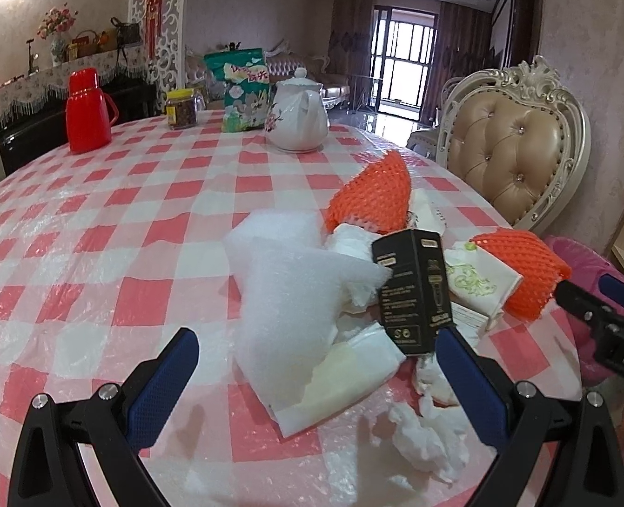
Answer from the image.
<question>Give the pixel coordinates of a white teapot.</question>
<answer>(298, 116)</answer>
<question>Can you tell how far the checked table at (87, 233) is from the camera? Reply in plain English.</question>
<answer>The checked table at (87, 233) is at a depth of 30.0 cm.</answer>
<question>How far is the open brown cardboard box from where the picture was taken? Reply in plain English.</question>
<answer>I don't see an open brown cardboard box.</answer>
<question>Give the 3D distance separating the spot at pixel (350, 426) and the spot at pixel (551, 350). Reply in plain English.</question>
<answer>Between the spot at pixel (350, 426) and the spot at pixel (551, 350), the distance is 21.8 cm.</answer>
